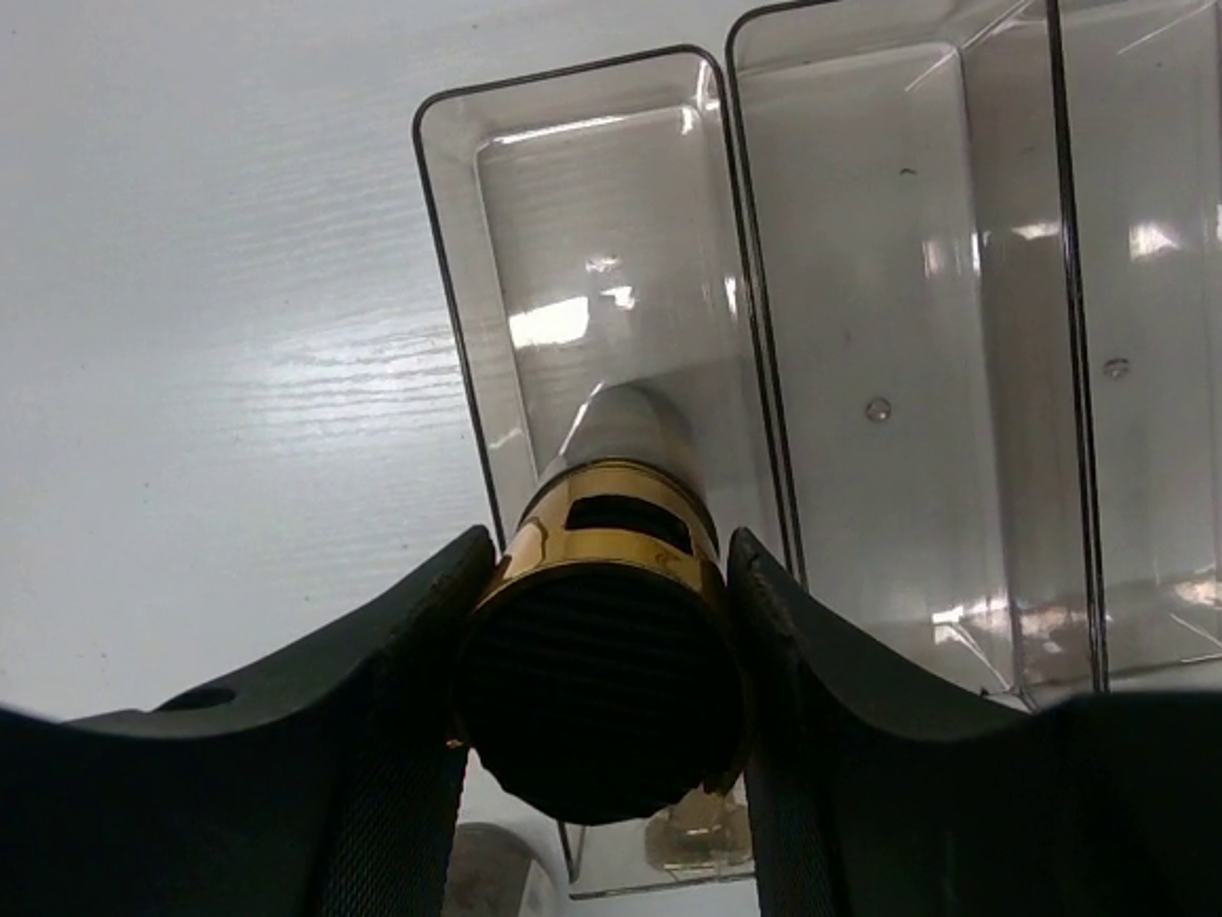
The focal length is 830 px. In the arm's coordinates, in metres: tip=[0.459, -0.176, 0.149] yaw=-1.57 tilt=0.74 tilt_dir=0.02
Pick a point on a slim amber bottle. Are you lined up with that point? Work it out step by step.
Slim amber bottle: pixel (599, 715)
Where the gripper would land if it went straight down: (606, 538)
Offset right in the picture ≈ 0.001 m
Offset up in the picture ≈ -0.014 m
Picture right, in the arm's axes = (cos(yaw), sin(yaw)) = (cos(-1.57), sin(-1.57)) = (0.001, -1.000)
Picture up, in the arm's axes = (-sin(yaw), cos(yaw)) = (1.000, 0.001)
Move = offset right × picture right + offset up × picture up = 0.001 × (0.001, -1.000) + (-0.014) × (1.000, 0.001) = (-0.014, -0.001) m
New position = tip + move = (0.459, -0.176) + (-0.014, -0.001) = (0.445, -0.177) m
Distance to move = √((-0.014)² + (-0.001)²) = 0.014 m
Lined up (within 0.02 m)? 0.014 < 0.02, so yes
